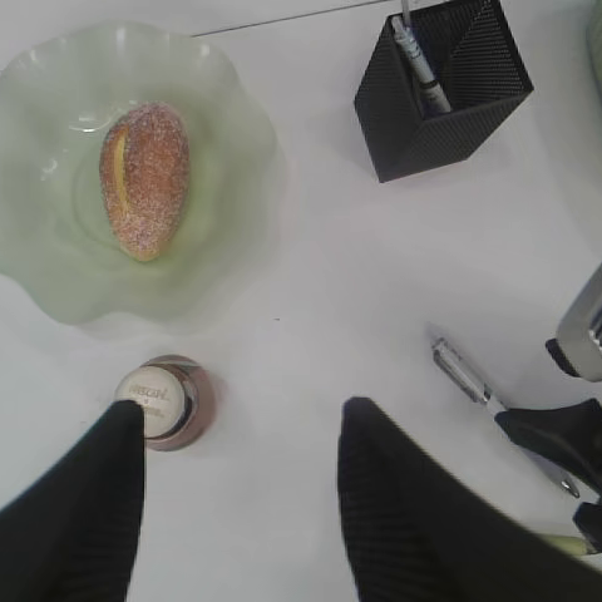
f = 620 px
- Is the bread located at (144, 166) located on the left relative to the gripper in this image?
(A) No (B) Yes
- B
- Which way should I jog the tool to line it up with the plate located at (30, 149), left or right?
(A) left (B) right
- A
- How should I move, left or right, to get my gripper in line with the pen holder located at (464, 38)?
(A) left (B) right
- B
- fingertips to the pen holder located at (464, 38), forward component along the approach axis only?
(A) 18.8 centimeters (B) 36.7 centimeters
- B
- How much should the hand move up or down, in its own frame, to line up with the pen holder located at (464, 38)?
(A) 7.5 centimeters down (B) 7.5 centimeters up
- B
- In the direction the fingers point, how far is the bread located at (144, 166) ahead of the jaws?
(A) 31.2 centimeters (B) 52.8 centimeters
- A
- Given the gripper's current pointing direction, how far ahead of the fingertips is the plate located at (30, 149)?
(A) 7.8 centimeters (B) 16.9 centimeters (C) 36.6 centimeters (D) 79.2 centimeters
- C
